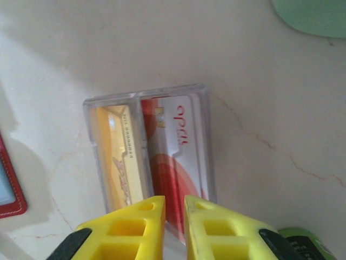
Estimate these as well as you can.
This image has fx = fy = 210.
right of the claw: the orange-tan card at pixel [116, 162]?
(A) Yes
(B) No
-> B
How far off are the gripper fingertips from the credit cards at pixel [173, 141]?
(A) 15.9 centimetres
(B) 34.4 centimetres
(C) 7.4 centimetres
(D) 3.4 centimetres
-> D
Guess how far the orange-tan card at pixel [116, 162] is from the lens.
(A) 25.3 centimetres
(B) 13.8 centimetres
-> B
